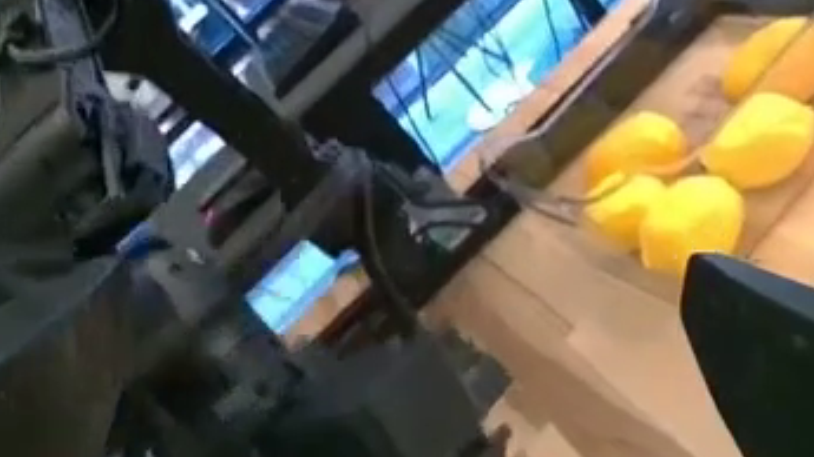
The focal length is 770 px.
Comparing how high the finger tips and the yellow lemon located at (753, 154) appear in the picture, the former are lower.
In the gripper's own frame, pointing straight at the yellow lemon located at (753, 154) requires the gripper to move down.
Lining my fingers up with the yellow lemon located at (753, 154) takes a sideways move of 23.8 cm right.
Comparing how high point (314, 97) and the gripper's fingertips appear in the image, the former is higher.
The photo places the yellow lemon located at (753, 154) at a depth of 47.4 cm.
